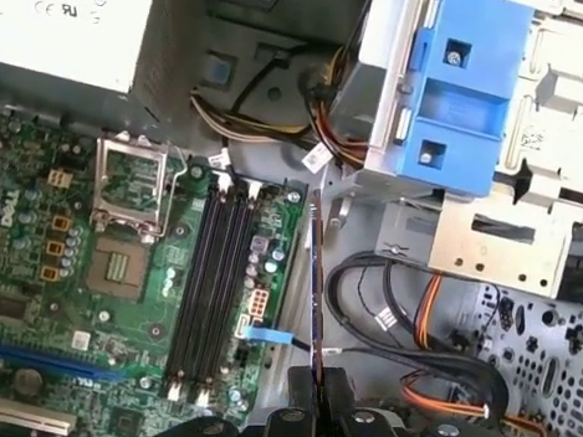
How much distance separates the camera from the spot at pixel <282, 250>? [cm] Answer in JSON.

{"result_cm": 35.6}

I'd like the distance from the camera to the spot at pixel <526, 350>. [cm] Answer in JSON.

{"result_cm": 30.0}

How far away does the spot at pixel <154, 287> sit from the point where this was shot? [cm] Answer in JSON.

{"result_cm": 35.3}

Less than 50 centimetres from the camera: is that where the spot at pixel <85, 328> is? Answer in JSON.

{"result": true}

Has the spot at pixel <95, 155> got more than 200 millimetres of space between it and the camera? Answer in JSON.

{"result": true}

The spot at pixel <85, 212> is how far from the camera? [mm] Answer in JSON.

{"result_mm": 350}

